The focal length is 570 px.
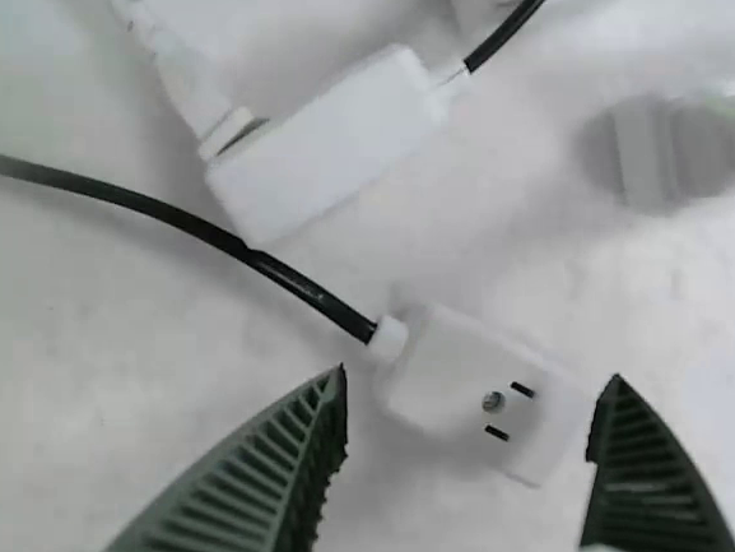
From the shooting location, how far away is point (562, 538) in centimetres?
16.4

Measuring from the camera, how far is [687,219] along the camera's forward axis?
0.493ft

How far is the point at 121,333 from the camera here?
0.148m

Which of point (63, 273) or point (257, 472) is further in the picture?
point (63, 273)

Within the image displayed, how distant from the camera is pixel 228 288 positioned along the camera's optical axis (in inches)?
5.81

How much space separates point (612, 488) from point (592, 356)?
0.214 feet

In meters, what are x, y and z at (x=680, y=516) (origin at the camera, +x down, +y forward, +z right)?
(0.037, 0.087, 0.048)

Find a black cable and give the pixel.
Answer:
[177, 222]

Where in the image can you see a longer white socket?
(322, 145)

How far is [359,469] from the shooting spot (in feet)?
0.516

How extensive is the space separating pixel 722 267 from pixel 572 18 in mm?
77

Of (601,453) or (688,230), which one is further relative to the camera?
(688,230)

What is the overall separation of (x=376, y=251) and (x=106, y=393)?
0.079m

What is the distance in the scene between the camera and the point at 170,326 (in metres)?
0.149

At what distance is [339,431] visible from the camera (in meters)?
0.117

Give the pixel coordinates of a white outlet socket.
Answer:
(475, 400)

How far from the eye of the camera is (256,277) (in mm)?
148

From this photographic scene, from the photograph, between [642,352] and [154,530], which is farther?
[642,352]

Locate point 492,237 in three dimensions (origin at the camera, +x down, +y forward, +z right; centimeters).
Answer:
(-1.0, 14.9, 3.2)

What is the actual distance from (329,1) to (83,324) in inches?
3.93
